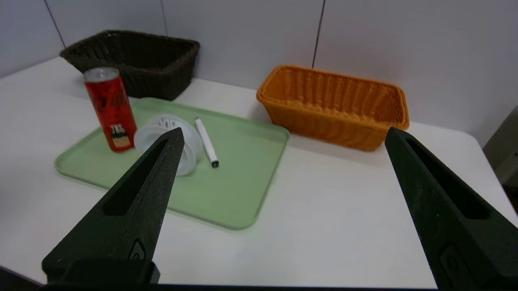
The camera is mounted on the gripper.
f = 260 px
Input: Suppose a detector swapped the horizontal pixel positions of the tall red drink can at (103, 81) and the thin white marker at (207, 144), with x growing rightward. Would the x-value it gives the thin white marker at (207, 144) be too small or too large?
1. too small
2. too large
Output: 1
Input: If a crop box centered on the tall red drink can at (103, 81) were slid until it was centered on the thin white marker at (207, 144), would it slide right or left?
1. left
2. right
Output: 2
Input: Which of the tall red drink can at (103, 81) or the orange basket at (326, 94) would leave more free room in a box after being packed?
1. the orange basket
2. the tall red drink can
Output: 2
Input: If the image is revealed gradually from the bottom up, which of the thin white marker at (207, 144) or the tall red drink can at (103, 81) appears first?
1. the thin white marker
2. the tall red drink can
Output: 1
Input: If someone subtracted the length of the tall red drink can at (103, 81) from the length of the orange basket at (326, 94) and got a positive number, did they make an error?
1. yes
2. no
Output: 2
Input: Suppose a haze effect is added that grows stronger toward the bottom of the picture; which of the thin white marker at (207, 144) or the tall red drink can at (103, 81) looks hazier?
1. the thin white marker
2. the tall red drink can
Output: 1
